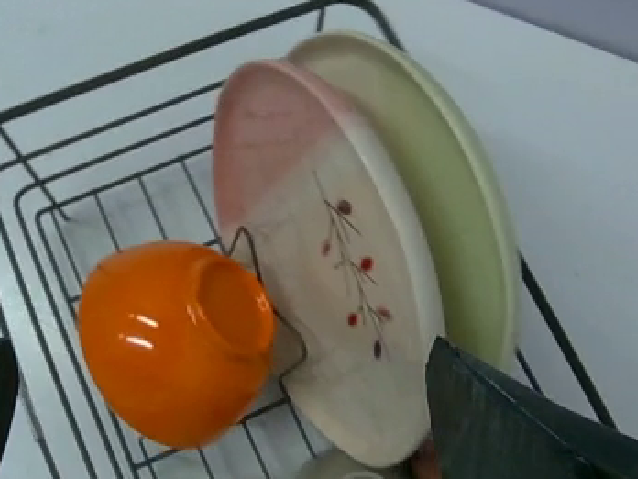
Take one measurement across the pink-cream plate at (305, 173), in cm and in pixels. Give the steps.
Actual span: about 19.1 cm
Edges: (250, 63), (414, 448)
Apparent span = sqrt((414 - 250)^2 + (448 - 63)^2) = 418 px
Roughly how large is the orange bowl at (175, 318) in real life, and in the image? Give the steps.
Actual span: about 10.4 cm
Edges: (176, 243), (176, 446)
Apparent span = 446 - 243 = 203 px
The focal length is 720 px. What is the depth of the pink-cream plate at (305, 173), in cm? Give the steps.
Distance from the camera = focal length * actual span / apparent span = 720 * 19.1 / 418 = 32.9 cm
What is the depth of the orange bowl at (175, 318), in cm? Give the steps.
Distance from the camera = focal length * actual span / apparent span = 720 * 10.4 / 203 = 36.9 cm
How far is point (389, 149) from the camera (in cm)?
31.9
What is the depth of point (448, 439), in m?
0.133
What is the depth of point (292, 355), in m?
0.391
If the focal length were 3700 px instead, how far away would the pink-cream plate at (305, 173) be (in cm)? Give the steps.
Distance from the camera = focal length * actual span / apparent span = 3700 * 19.1 / 418 = 169.1 cm
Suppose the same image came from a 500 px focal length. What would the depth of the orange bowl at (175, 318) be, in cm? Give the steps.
Distance from the camera = focal length * actual span / apparent span = 500 * 10.4 / 203 = 25.6 cm
